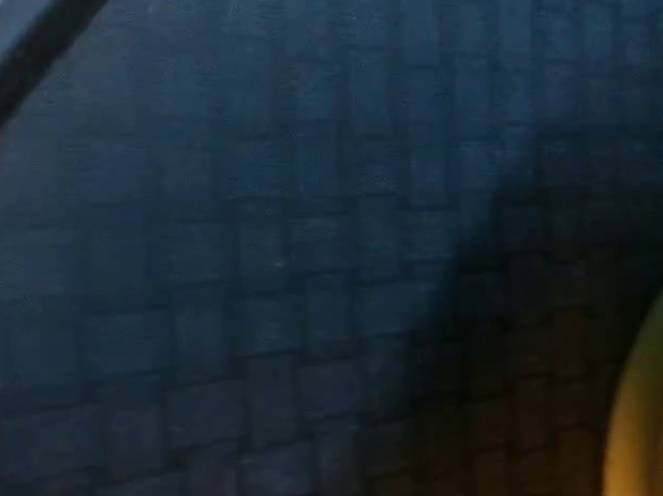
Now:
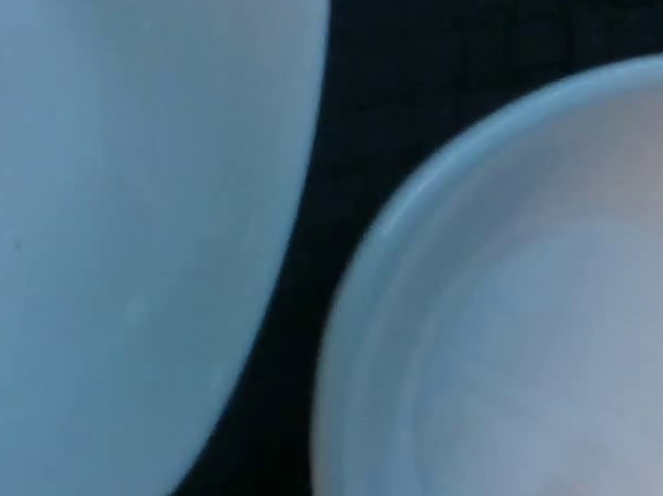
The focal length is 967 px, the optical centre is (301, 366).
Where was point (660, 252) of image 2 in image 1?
out of view
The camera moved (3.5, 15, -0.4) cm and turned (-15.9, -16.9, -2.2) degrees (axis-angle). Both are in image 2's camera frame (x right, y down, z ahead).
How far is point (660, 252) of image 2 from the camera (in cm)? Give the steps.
Match in image 1: out of view, so can't triangulate
Depth by eye: about 17.7 cm
